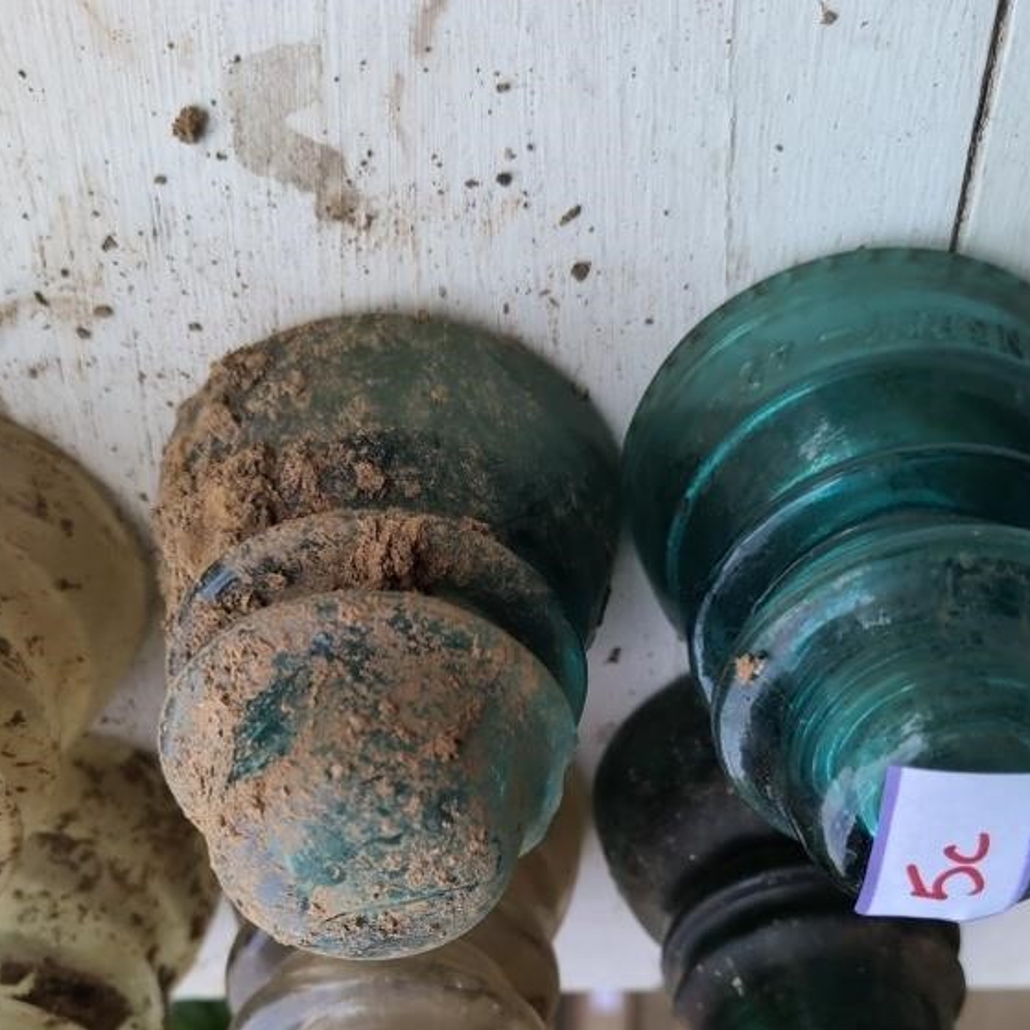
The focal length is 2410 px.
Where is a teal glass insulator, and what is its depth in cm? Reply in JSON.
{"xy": [892, 550], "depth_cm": 30.5}
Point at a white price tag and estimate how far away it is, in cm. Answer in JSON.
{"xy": [957, 842], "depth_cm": 30.4}
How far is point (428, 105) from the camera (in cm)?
33.0
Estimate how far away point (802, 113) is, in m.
0.328
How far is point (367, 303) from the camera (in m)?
0.355
